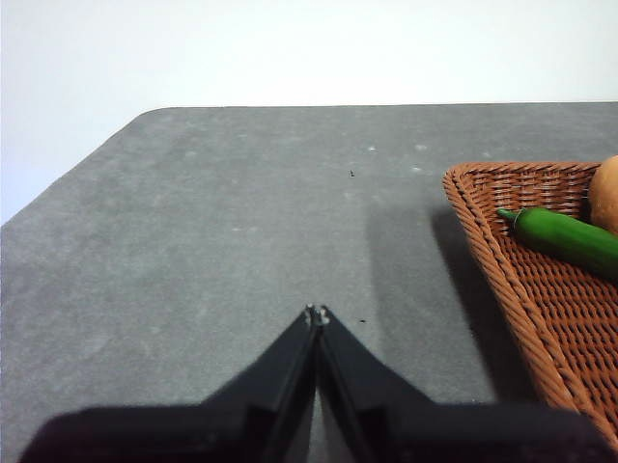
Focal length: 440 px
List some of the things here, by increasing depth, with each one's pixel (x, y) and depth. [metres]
1. brown wicker basket: [562, 317], 0.284 m
2. green cucumber: [564, 237], 0.323 m

